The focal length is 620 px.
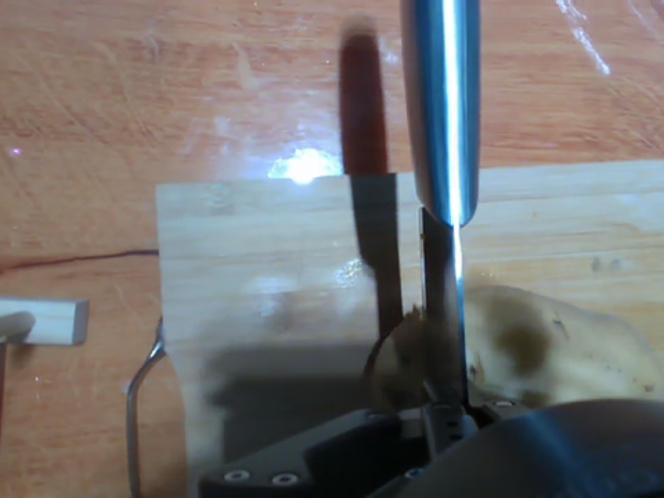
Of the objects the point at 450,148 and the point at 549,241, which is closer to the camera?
the point at 450,148

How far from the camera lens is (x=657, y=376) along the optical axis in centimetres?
25.7

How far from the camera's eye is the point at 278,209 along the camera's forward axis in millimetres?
298

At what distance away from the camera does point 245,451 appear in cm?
29.2

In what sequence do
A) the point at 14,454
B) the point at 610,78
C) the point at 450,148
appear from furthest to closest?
the point at 610,78 > the point at 14,454 > the point at 450,148

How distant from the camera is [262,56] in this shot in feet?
1.040

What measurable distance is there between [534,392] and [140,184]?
0.204m

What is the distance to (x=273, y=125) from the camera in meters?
0.316

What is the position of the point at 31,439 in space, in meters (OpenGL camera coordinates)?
(-0.141, -0.089, -0.298)

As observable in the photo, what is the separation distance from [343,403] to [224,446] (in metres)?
0.058

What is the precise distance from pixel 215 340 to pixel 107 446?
0.242 feet

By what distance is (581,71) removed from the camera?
1.091 ft

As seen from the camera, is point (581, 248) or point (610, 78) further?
point (610, 78)

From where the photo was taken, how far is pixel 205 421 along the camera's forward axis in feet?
0.952

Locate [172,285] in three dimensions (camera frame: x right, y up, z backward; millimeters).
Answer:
(-74, -17, -291)

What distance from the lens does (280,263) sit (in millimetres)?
297

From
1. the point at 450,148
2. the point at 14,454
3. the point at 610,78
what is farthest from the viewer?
the point at 610,78

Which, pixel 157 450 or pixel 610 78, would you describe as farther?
pixel 610 78

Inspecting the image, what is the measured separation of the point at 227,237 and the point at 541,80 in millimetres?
184

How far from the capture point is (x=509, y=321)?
0.255m

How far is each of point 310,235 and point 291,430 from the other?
92 mm

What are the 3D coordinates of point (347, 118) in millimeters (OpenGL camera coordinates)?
(8, 67, -319)

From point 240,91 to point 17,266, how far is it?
0.445ft
